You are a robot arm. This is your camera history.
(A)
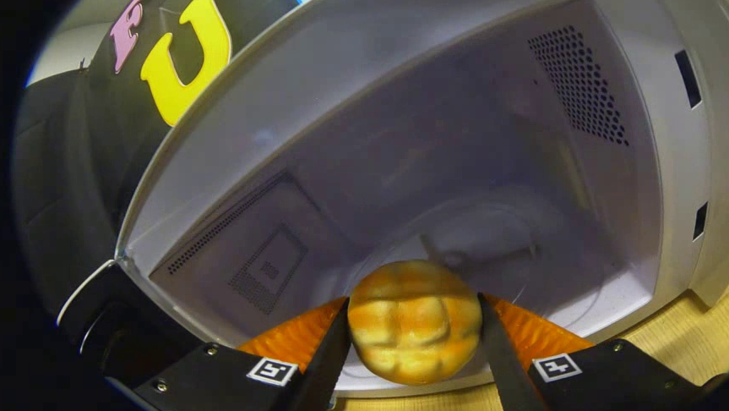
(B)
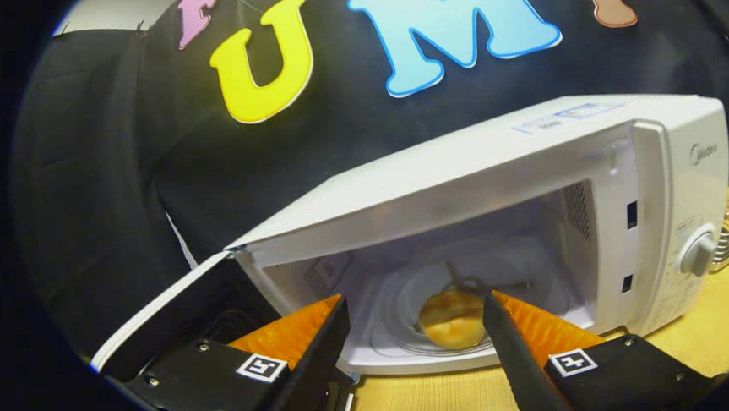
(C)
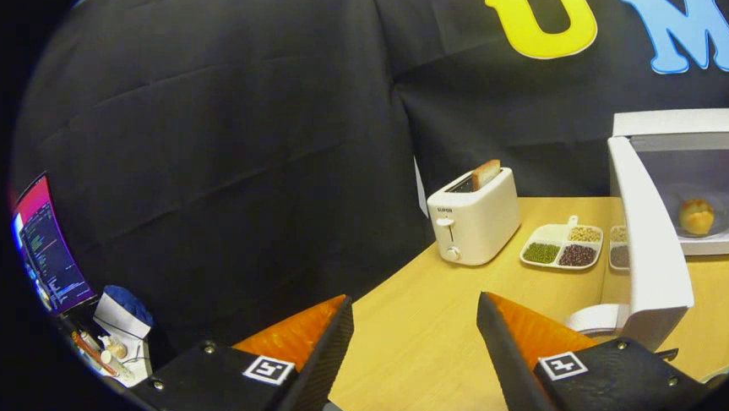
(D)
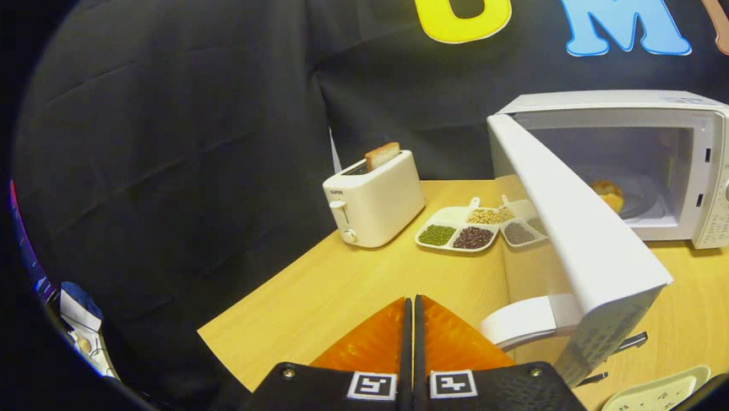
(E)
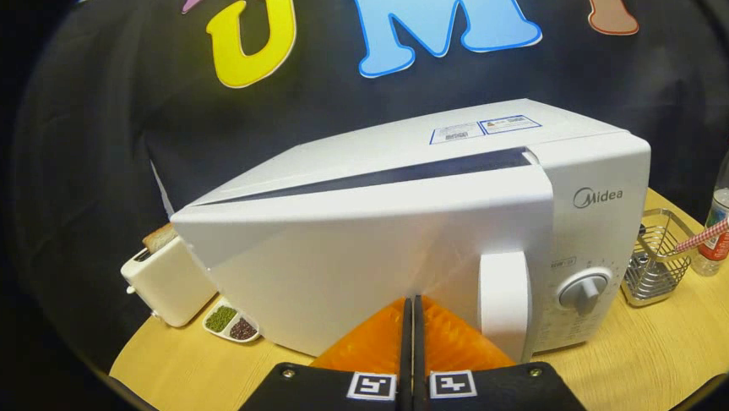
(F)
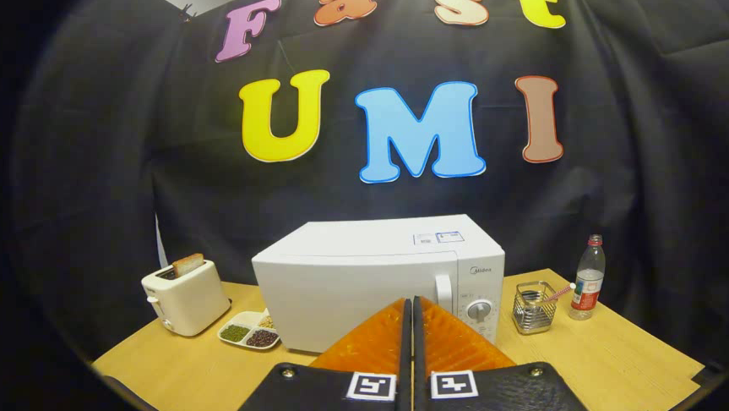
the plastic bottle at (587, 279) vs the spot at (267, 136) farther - the spot at (267, 136)
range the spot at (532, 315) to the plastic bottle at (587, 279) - 13.7cm
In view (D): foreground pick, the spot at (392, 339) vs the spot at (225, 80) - the spot at (392, 339)
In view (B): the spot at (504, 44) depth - 36.9cm
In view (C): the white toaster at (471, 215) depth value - 45.9cm
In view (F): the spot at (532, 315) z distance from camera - 42.4cm
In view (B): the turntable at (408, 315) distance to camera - 30.3cm
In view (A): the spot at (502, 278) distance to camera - 17.3cm
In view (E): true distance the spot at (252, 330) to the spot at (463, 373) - 41.0cm
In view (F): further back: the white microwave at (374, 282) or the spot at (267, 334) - the spot at (267, 334)
